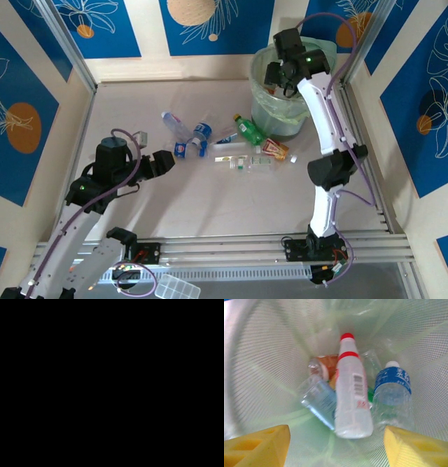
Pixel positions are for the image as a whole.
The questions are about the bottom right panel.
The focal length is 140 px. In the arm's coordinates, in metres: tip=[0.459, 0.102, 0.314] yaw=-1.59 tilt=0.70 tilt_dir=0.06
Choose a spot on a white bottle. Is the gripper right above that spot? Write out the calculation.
White bottle: pixel (352, 394)
Spot straight below the gripper: (341, 423)
Offset right in the image ~ 0.015 m
Offset up in the image ~ 0.041 m
Image right, in the arm's axes = (cos(yaw), sin(yaw)) = (cos(-1.59), sin(-1.59)) = (-0.019, -1.000)
Image up, in the arm's axes = (-sin(yaw), cos(yaw)) = (1.000, -0.019)
Move = offset right * image right + offset up * image up = 0.015 * (-0.019, -1.000) + 0.041 * (1.000, -0.019) = (0.041, -0.016) m
Target = tip + move = (0.459, 0.102) + (0.041, -0.016) = (0.500, 0.086) m
Distance to move = sqrt(0.041**2 + (-0.016)**2) = 0.044 m
Lined up (within 0.02 m)? 0.044 >= 0.02, so no
